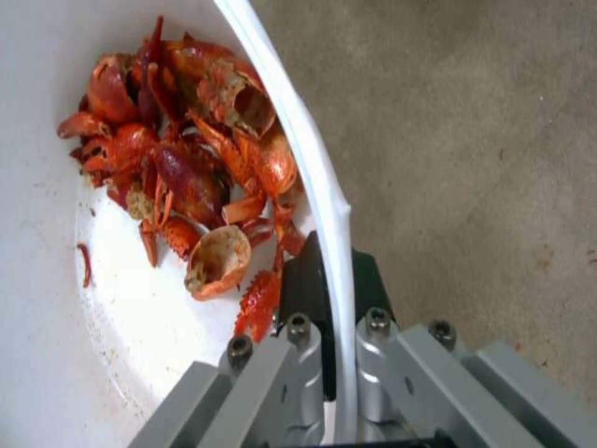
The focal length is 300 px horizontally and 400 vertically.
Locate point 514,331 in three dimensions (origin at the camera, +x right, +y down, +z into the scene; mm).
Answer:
(466, 174, 654)

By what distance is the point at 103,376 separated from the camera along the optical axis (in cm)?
20.5

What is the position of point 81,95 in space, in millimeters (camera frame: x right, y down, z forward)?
(-131, -58, 179)

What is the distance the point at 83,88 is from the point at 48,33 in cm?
2.6

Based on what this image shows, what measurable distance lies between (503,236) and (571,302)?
0.16 m

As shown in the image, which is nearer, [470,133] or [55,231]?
[55,231]

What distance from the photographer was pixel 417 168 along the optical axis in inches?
26.54

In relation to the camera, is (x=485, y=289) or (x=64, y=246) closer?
(x=64, y=246)

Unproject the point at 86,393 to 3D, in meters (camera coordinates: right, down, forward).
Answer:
(-0.142, 0.084, 0.198)

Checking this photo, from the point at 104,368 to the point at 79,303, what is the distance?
3.8 cm

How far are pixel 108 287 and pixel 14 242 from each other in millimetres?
55

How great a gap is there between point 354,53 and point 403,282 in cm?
42.1

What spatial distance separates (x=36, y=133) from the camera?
0.17m

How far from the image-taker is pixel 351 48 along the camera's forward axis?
68.9 centimetres

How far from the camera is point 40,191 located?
18.6cm

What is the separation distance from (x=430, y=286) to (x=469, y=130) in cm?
27.3

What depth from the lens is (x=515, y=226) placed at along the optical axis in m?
0.62

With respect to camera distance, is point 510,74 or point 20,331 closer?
point 20,331

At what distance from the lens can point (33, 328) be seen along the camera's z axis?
0.19 metres

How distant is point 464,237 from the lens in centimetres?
65.9

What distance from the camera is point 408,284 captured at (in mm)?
729
